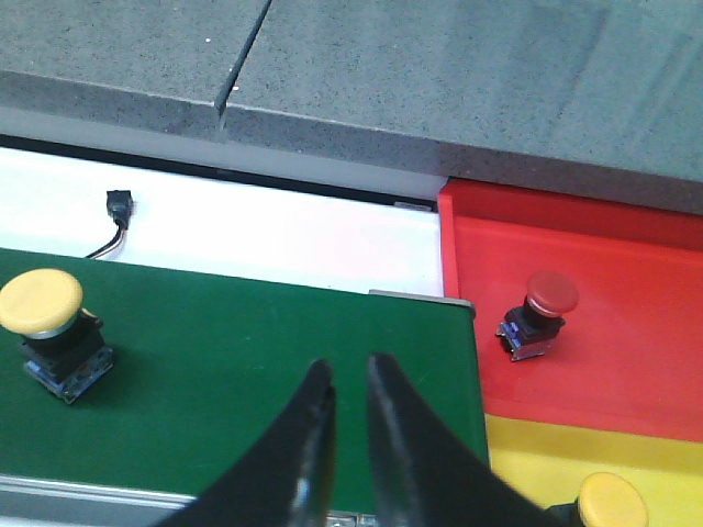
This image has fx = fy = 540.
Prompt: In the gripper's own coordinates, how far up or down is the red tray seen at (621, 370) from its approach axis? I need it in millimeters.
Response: down 179mm

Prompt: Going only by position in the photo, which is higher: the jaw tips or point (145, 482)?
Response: the jaw tips

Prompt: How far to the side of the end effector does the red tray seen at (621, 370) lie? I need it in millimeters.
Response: right 220mm

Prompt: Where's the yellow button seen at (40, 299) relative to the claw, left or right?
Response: left

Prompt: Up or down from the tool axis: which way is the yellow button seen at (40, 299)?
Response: down

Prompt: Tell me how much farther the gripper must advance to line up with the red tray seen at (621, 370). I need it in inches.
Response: 11.4in

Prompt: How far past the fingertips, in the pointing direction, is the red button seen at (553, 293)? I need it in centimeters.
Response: 26.5cm

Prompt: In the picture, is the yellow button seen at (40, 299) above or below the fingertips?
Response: above

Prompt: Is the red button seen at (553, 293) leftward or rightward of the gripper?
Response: right

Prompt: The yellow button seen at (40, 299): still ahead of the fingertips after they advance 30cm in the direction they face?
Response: nope

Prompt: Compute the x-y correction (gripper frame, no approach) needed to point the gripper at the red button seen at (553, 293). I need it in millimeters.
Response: right 145mm, then down 98mm

